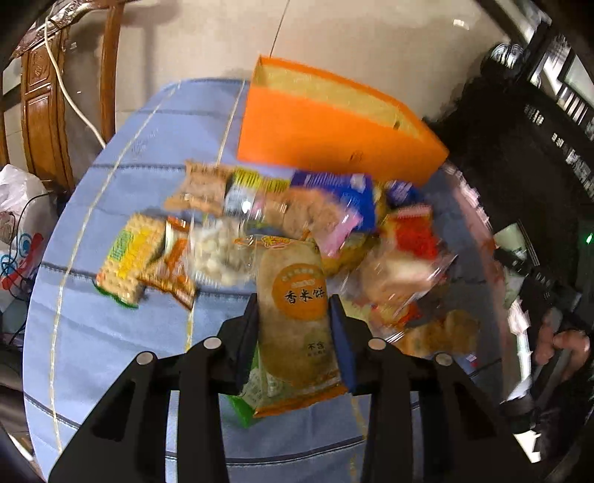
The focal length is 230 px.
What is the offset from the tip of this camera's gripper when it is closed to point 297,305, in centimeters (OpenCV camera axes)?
(0.1, -0.6, -2.3)

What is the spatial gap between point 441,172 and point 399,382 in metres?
0.626

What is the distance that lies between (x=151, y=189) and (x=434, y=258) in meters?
0.355

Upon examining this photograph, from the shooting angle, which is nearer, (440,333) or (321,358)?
(321,358)

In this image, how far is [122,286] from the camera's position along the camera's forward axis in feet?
0.526

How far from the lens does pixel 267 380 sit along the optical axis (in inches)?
3.72

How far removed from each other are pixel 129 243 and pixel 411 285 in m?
0.280

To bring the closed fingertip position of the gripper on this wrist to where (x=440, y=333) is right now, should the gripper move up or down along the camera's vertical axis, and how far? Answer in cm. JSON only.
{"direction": "down", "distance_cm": 6.9}

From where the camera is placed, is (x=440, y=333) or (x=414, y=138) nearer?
(x=440, y=333)

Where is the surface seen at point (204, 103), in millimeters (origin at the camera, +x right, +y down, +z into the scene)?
(-181, -287, 367)

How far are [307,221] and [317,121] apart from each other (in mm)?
144

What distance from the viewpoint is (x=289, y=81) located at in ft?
1.223

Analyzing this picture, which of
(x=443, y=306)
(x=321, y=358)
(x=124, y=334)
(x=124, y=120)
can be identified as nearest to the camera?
(x=321, y=358)

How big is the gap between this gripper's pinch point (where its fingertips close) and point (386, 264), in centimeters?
10.4

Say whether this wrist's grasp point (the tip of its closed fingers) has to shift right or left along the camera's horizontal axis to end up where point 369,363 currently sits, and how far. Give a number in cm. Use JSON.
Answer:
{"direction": "right", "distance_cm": 2.6}

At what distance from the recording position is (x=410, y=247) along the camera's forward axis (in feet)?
0.810

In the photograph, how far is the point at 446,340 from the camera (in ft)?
0.730

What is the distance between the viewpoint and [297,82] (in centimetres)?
37.7

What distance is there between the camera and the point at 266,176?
0.299 metres

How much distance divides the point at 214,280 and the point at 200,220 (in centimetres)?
7.6

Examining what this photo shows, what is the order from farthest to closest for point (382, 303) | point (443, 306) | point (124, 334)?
point (443, 306), point (382, 303), point (124, 334)

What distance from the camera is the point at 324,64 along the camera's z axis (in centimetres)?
39.1

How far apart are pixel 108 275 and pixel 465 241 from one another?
22.87 inches

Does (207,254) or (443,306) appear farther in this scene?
(443,306)

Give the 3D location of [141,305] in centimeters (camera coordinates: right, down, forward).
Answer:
(-14.2, 5.5, 17.2)

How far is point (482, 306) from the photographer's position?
1.009 ft

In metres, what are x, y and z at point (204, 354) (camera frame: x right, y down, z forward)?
(-0.032, 0.038, 0.069)
